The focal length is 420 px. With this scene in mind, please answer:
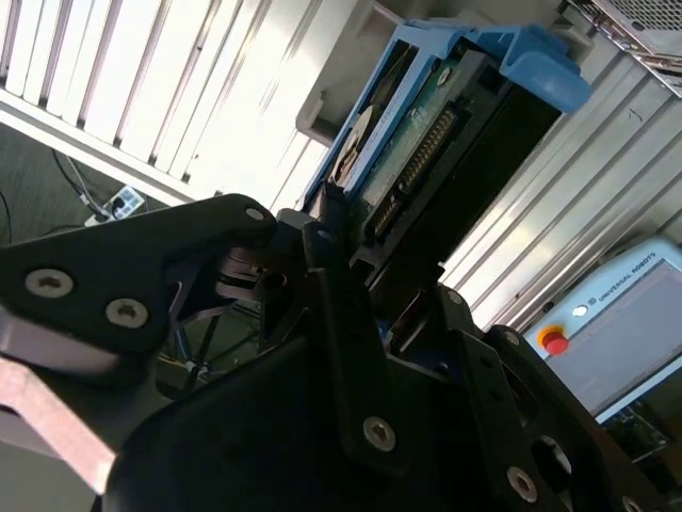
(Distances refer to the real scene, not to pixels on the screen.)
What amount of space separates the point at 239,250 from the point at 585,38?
0.41 metres

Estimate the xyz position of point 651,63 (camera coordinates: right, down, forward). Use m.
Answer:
(0.287, -0.175, 0.383)

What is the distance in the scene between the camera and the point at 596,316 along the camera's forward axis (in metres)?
0.53

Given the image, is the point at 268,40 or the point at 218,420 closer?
the point at 218,420

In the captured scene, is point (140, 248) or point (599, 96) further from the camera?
point (599, 96)

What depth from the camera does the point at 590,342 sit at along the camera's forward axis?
55.8cm

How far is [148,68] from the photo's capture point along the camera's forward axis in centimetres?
42.3

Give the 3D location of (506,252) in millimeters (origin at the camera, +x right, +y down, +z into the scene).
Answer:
(210, -2, 529)

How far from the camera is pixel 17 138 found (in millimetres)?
1305

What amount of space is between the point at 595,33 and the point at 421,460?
475 millimetres

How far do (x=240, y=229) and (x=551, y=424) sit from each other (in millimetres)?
86

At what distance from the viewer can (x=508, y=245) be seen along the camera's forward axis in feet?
1.72

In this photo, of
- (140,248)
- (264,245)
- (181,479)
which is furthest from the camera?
(264,245)

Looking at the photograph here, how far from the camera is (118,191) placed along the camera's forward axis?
1370 mm

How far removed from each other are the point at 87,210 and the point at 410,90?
1.55m

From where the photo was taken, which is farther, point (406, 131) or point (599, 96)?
point (599, 96)

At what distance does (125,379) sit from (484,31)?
0.396 feet

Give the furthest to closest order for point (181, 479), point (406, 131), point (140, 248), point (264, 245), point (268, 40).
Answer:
1. point (268, 40)
2. point (406, 131)
3. point (264, 245)
4. point (140, 248)
5. point (181, 479)

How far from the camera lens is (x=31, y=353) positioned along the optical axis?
62 millimetres

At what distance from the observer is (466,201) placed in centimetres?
11.5

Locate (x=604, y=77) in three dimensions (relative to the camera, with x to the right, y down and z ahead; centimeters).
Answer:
(27.0, -18.0, 42.5)

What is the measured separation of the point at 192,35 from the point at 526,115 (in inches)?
15.74

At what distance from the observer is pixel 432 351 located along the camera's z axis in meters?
0.11
